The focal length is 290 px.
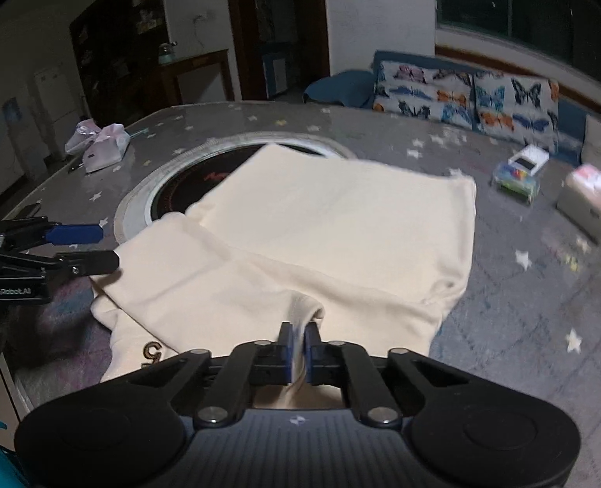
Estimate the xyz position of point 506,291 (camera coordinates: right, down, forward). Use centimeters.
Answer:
(16.9, 3.7, 19.0)

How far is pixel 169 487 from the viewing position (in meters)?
0.031

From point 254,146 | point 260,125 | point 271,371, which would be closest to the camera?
point 271,371

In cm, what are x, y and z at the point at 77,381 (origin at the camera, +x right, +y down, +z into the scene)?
(-17.3, 10.3, 15.3)

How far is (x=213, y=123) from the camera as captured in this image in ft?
1.808

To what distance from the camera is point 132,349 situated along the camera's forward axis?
159mm

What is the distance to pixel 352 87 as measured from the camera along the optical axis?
1363 mm

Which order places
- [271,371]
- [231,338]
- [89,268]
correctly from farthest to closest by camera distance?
[89,268] → [231,338] → [271,371]

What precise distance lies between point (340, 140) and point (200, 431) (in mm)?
430

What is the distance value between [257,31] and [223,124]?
2.434m

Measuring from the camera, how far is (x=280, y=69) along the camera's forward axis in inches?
123.52

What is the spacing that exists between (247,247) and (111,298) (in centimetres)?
12.7

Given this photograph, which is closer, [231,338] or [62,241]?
[231,338]

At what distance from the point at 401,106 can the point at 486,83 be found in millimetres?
629

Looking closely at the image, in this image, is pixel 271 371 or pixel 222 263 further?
pixel 222 263

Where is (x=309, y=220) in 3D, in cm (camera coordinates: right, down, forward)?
(0.8, -2.2, 26.9)

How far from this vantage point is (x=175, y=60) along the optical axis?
197.8 cm

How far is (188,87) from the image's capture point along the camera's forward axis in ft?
8.157

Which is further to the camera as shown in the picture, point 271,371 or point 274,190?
point 274,190

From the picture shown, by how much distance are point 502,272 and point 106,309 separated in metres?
0.337

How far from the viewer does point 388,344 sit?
150 mm

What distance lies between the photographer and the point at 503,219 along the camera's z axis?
25.8cm

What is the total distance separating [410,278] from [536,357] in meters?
0.121
